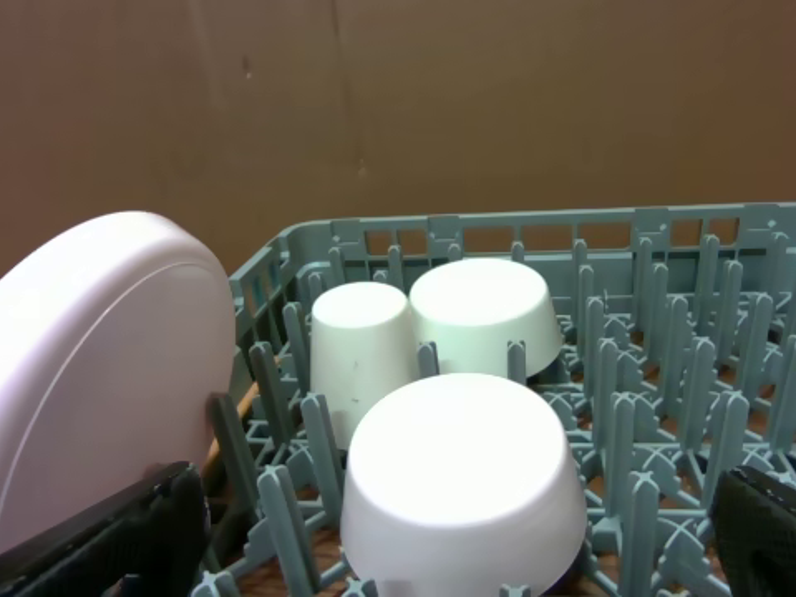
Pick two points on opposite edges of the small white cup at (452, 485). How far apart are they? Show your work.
Physical size ~ 9.9 cm
Edge pixels: (345, 485), (579, 485)
Size in pixels = 579 - 345 = 234 px
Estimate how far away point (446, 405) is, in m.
0.256
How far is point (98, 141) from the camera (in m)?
0.586
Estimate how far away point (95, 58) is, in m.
0.547
